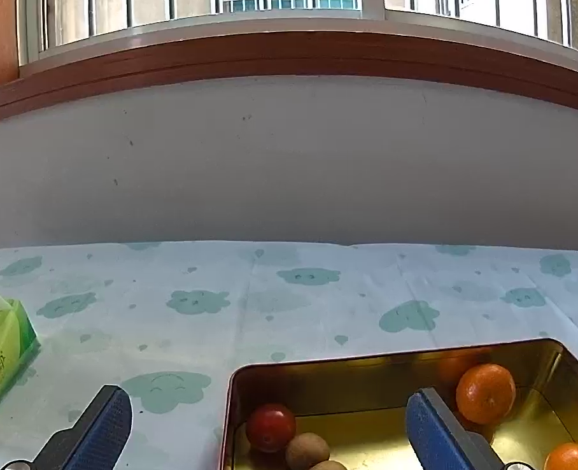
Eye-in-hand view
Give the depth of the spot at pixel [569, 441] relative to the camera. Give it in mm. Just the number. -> 195
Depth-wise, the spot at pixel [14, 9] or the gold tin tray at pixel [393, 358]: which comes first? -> gold tin tray at pixel [393, 358]
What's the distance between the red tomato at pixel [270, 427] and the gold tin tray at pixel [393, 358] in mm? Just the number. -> 86
